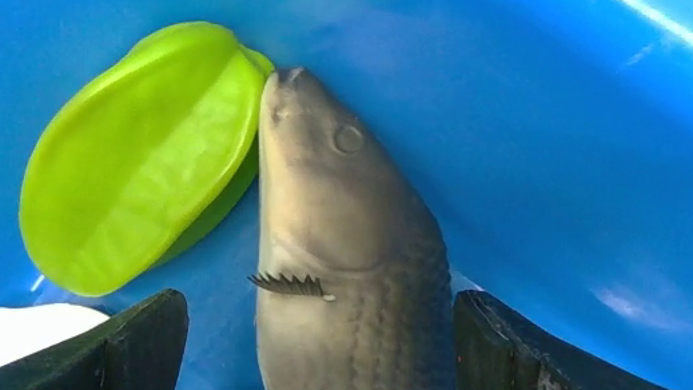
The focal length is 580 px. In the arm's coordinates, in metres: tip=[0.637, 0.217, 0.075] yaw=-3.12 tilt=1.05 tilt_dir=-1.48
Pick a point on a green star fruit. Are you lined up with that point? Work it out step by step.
Green star fruit: pixel (136, 155)
Spot straight below the gripper: (319, 301)
Gap right in the picture: about -0.051 m
Gap up in the picture: about 0.041 m
Picture right, in the arm's axes = (cos(yaw), sin(yaw)) = (cos(-3.12), sin(-3.12)) = (-1.000, -0.022)
Picture up, in the arm's axes = (-sin(yaw), cos(yaw)) = (0.022, -1.000)
Move = gap right * picture right + gap up * picture up = -0.051 * (-1.000, -0.022) + 0.041 * (0.022, -1.000) = (0.052, -0.040) m
Target = tip + move = (0.637, 0.217) + (0.052, -0.040) = (0.689, 0.177) m
Length of the move = sqrt(0.052^2 + (-0.040)^2) = 0.066 m
Lined up (within 0.02 m)? 0.066 >= 0.02, so no
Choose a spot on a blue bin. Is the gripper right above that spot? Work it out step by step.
Blue bin: pixel (650, 148)
Spot straight below the gripper: (319, 301)
Gap right in the picture: about 0.062 m
Gap up in the picture: about 0.020 m
Picture right, in the arm's axes = (cos(yaw), sin(yaw)) = (cos(-3.12), sin(-3.12)) = (-1.000, -0.022)
Picture up, in the arm's axes = (-sin(yaw), cos(yaw)) = (0.022, -1.000)
Move = gap right * picture right + gap up * picture up = 0.062 * (-1.000, -0.022) + 0.020 * (0.022, -1.000) = (-0.062, -0.021) m
Target = tip + move = (0.637, 0.217) + (-0.062, -0.021) = (0.575, 0.196) m
Length of the move = sqrt((-0.062)^2 + (-0.021)^2) = 0.065 m
Lined up (within 0.02 m)? 0.065 >= 0.02, so no
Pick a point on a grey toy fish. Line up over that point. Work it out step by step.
Grey toy fish: pixel (357, 295)
Spot straight below the gripper: (319, 301)
Gap right in the picture: about 0.009 m
Gap up in the picture: about 0.002 m
Picture right, in the arm's axes = (cos(yaw), sin(yaw)) = (cos(-3.12), sin(-3.12)) = (-1.000, -0.022)
Picture up, in the arm's axes = (-sin(yaw), cos(yaw)) = (0.022, -1.000)
Move = gap right * picture right + gap up * picture up = 0.009 * (-1.000, -0.022) + 0.002 * (0.022, -1.000) = (-0.009, -0.002) m
Target = tip + move = (0.637, 0.217) + (-0.009, -0.002) = (0.628, 0.215) m
Length of the move = sqrt((-0.009)^2 + (-0.002)^2) = 0.009 m
Lined up before moving (within 0.02 m)? 0.009 < 0.02, so yes
